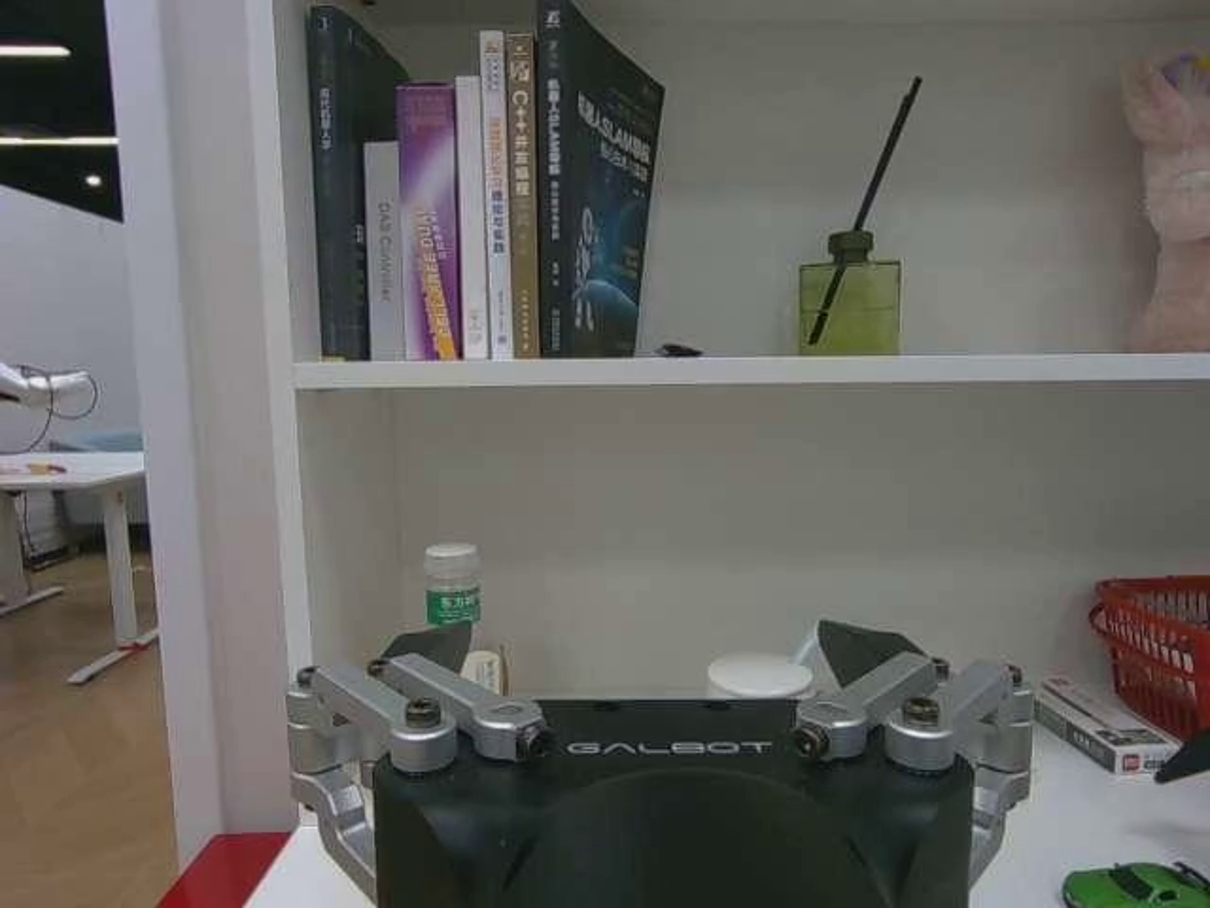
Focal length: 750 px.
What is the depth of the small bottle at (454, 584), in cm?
55.2
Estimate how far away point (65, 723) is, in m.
2.380
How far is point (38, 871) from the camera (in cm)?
168.3
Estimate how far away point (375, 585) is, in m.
0.692
